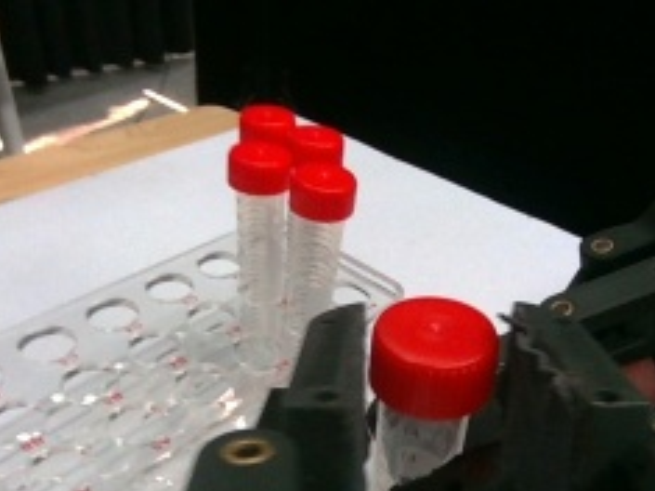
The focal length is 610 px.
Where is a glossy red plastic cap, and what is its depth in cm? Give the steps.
Pixel: (257, 160)
Endpoints: (229, 168), (288, 168)
Span in the image = 288 - 229 = 59 px
Actual span ≈ 1.9 cm
Distance = focal length * actual span / span in the image = 610 * 1.9 / 59 = 19.6 cm
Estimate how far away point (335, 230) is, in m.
0.195
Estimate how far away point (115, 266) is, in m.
0.351
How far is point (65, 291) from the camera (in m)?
0.327
